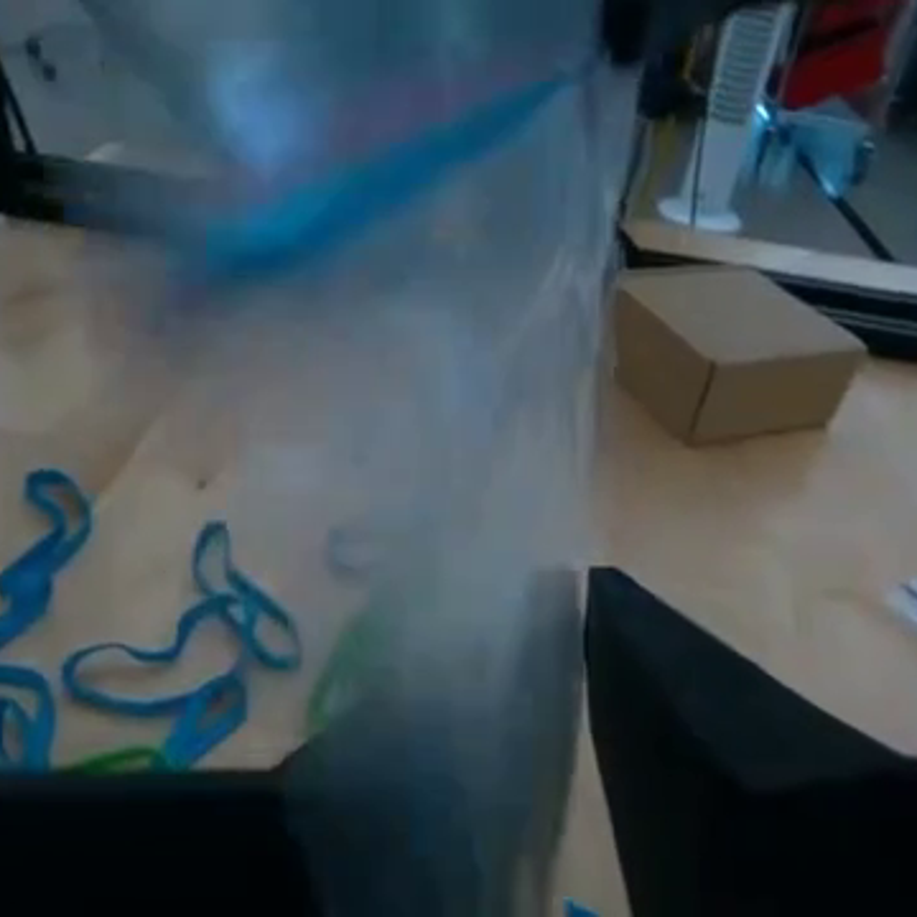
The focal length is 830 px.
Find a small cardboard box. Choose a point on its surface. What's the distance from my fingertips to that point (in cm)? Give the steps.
Where the fingertips would meet: at (539, 603), depth ≈ 10.9 cm
Small cardboard box: at (737, 365), depth ≈ 41.7 cm
Ahead = object depth - fingertip depth = 41.7 - 10.9 = 30.8 cm
Right of the fingertips ≈ 13.0 cm
Down from the fingertips ≈ -6.7 cm
Distance = √(ahead² + right² + down²) = √(30.8² + 13.0² + (-6.7)²) = 34.1 cm
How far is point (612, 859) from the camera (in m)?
0.253
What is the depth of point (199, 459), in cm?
38.5
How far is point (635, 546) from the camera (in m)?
0.373
